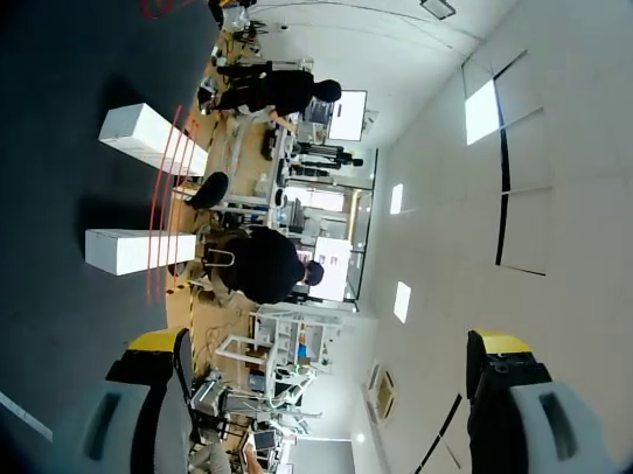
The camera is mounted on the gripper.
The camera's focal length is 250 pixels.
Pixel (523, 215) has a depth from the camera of 1.33 m.
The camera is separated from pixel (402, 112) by 3.92 m.
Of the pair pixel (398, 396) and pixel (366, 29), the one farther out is pixel (398, 396).
